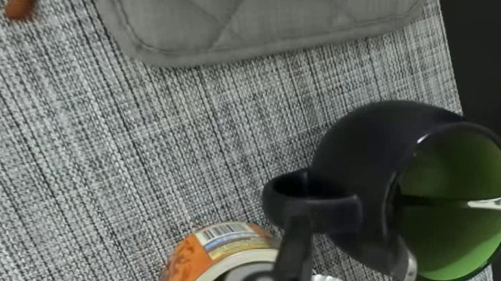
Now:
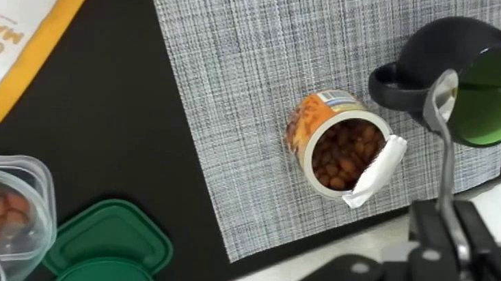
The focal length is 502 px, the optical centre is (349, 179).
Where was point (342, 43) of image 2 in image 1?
[220, 155]
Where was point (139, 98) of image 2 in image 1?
out of view
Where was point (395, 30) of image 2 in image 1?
[297, 123]
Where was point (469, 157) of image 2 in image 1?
hidden
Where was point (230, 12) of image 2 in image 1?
[23, 140]
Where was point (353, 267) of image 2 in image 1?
on the gripper
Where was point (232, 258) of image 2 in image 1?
out of view
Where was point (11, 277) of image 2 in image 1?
out of view
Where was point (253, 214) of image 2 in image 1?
out of view
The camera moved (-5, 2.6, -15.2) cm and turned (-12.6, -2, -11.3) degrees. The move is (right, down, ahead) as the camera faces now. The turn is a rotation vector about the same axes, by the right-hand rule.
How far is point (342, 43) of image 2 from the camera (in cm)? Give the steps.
Same point in image 1: (220, 155)
Lens distortion: small
Without the rotation = (220, 155) rotated by (12.6, 2, 11.3) degrees = (252, 18)
Disparity in x = 252 - 342 = -90 px
Pixels from centre = 252 - 349 = -97 px
Depth = (focal length * move right - pixels from centre * move ahead) / disparity = (502 * (-5) - (-97) * (-15.2)) / (-90) = (-2510 - 1474.4) / (-90) = -3984.4 / (-90) = 44.3 cm
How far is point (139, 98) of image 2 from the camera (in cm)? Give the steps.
Same point in image 1: out of view, so can't triangulate
Estimated depth: about 40.4 cm
